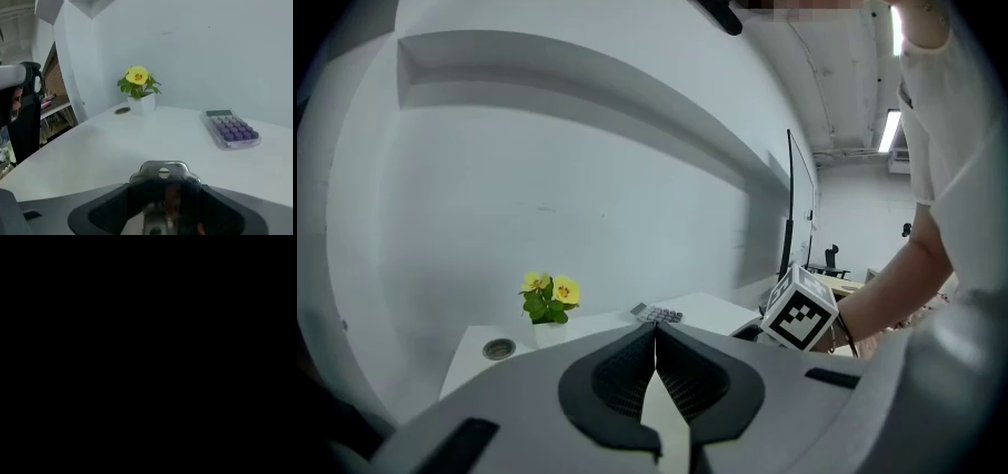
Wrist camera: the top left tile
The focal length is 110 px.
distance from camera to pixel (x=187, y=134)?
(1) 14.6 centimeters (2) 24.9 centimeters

2

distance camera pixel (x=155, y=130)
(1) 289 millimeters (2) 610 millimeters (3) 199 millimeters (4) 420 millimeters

1

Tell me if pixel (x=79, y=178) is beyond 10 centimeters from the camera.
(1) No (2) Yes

2

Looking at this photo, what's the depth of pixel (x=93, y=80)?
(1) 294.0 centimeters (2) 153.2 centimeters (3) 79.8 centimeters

3

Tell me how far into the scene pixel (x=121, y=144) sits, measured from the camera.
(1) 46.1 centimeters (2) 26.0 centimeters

2

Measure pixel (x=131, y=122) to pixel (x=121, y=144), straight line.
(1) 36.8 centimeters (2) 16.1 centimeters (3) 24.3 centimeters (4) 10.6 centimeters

4

